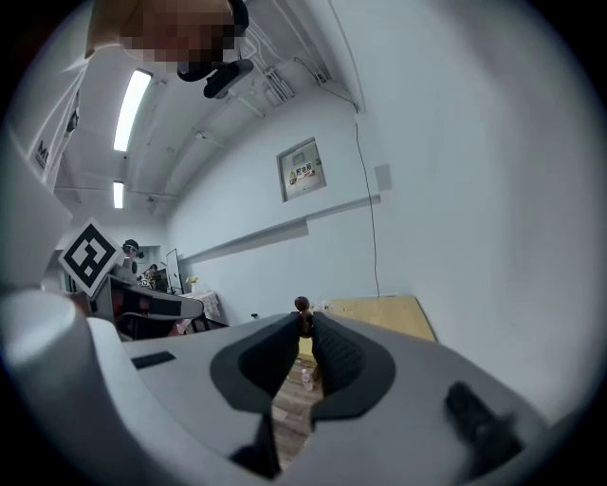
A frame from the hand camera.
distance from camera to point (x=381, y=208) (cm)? I'd estimate 102 cm.
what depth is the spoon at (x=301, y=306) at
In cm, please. It's roughly 11 cm from the lens.
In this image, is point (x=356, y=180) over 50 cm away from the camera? Yes
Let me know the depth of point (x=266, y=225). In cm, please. Roughly 150 cm from the viewpoint.
